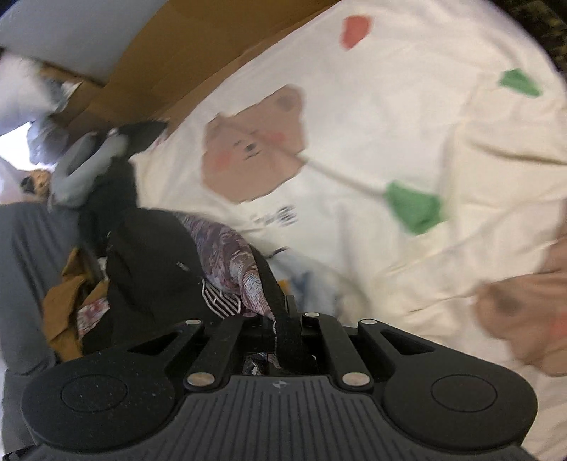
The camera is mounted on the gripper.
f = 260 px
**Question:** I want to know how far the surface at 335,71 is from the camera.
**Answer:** about 0.302 m

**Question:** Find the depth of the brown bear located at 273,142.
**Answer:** about 0.346 m

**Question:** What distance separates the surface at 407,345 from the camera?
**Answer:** about 0.075 m

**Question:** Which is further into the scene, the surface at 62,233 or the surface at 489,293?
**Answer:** the surface at 62,233

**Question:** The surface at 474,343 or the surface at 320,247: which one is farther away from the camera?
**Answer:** the surface at 320,247

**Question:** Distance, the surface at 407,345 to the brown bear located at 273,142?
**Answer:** about 0.324 m

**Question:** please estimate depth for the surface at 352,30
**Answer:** about 0.291 m

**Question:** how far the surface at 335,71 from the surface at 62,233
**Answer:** about 0.769 m

